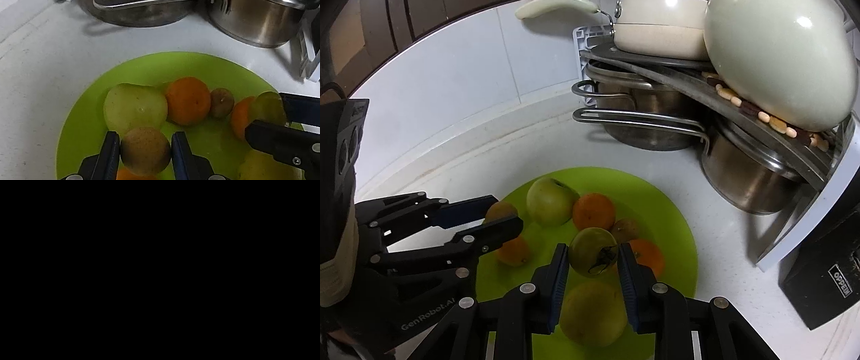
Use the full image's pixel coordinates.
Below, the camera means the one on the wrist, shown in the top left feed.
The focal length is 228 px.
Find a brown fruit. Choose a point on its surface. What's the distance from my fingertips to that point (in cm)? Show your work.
Where the fingertips would meet: at (144, 139), depth ≈ 13.1 cm
Brown fruit: at (145, 149), depth ≈ 11.0 cm
Forward = object depth - fingertip depth = 11.0 - 13.1 = -2.1 cm
Right of the fingertips ≈ 0.0 cm
Down from the fingertips ≈ 0.0 cm
Straight-line distance = sqrt(forward^2 + right^2 + down^2) = sqrt((-2.1)^2 + 0.0^2 + 0.0^2) = 2.1 cm
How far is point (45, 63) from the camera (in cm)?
25.5
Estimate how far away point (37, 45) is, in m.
0.278
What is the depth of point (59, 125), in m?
0.201
